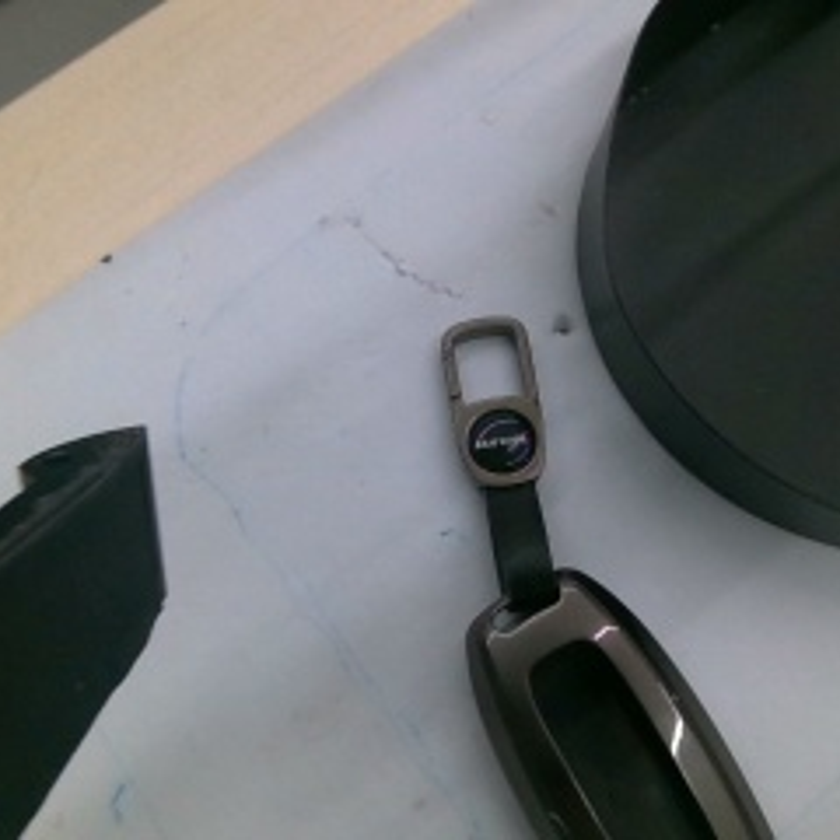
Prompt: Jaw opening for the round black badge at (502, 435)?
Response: 15 mm

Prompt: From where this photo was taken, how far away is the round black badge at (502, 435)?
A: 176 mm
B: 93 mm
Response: A

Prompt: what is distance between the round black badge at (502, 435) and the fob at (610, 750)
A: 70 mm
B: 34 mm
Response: A

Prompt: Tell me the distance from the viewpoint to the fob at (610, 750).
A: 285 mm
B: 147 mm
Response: B

